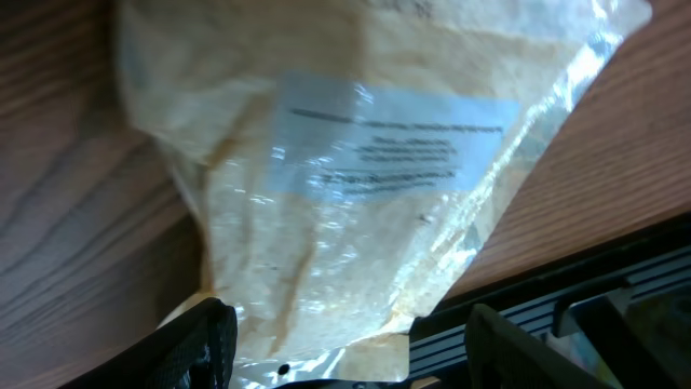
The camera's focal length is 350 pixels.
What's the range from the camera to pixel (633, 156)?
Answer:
Pixel (633, 156) sits about 0.168 m away.
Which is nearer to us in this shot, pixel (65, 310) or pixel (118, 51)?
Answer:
Pixel (118, 51) is closer.
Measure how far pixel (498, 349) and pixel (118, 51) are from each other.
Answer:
My estimate is 0.126 m.
